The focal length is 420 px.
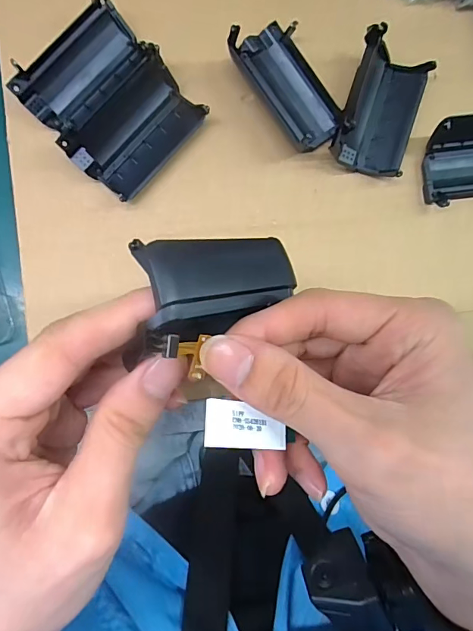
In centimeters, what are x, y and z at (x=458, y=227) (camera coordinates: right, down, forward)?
(13.6, -5.4, 26.0)

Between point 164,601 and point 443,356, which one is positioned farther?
point 164,601

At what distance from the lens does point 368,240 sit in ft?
0.85

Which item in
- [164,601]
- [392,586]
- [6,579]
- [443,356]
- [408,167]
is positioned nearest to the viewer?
[6,579]

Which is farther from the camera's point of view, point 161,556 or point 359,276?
point 161,556

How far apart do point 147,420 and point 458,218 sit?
0.730 feet

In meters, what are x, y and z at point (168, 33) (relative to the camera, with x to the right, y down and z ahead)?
(-0.040, -0.165, 0.249)

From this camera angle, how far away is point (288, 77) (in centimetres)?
24.8

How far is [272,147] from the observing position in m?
0.25

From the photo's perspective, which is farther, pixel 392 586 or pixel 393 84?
pixel 393 84

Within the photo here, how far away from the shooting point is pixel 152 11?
9.75 inches

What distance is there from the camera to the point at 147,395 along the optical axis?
0.15 meters

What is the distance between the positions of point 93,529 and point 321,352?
0.337ft

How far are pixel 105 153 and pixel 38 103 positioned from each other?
4.5 cm

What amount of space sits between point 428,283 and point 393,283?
0.02 metres

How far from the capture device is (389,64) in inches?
10.02

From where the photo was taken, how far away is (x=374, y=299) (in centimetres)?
15.3

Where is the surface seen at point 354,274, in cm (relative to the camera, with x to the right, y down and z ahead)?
(7.2, -2.5, 25.8)

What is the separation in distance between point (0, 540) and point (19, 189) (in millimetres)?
190

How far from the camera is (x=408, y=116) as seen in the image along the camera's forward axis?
0.25m

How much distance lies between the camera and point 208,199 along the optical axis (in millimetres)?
248

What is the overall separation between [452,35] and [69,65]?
22.8cm

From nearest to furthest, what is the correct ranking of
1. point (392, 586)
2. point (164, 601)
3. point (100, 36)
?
point (392, 586), point (100, 36), point (164, 601)
